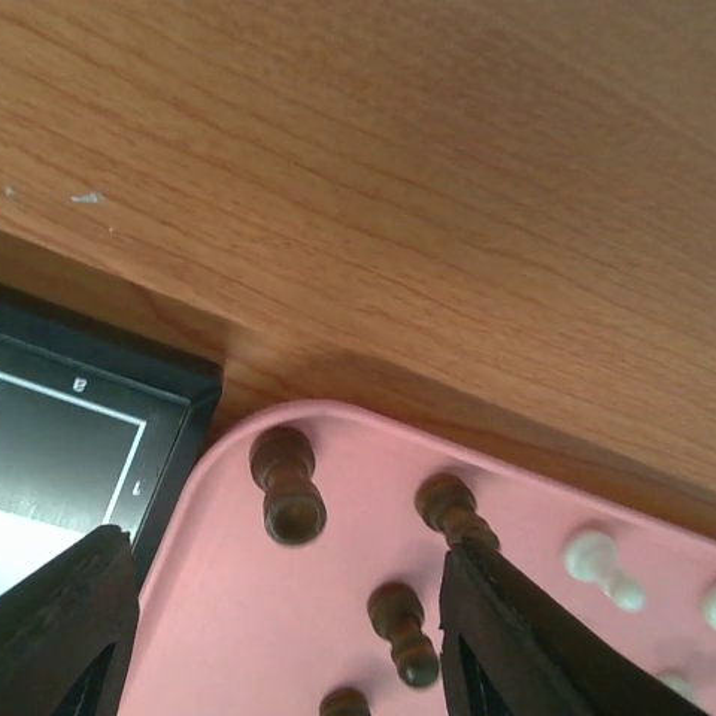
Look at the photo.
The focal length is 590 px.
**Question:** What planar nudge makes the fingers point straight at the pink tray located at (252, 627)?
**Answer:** 1.2 cm to the left, then 7.0 cm down.

